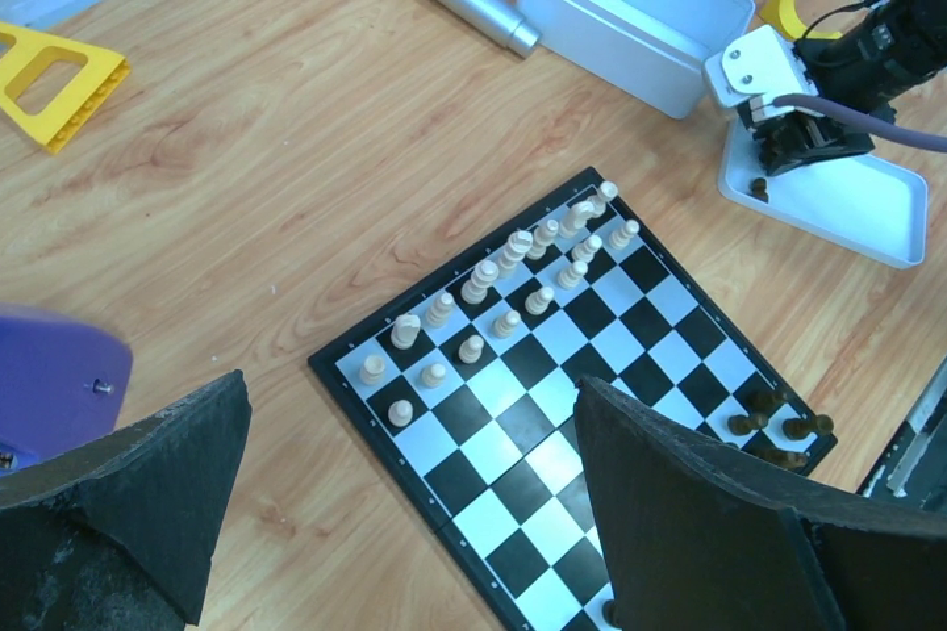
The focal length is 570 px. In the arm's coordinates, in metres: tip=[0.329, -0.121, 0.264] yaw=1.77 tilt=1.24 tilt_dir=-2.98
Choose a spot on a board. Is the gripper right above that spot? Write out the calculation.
Board: at (482, 460)
Spot straight below the gripper: (376, 474)
Error right in the picture ~ 0.070 m
Error up in the picture ~ 0.009 m
Picture right, in the arm's axes = (cos(yaw), sin(yaw)) = (cos(1.77), sin(1.77)) = (-0.198, 0.980)
Picture up, in the arm's axes = (-sin(yaw), cos(yaw)) = (-0.980, -0.198)
Move = error right * picture right + error up * picture up = 0.070 * (-0.198, 0.980) + 0.009 * (-0.980, -0.198) = (-0.023, 0.067) m
Goal = tip + move = (0.329, -0.121) + (-0.023, 0.067) = (0.306, -0.054) m
Distance to move = sqrt((-0.023)**2 + 0.067**2) = 0.071 m
Lined up (within 0.02 m)? 0.071 >= 0.02, so no
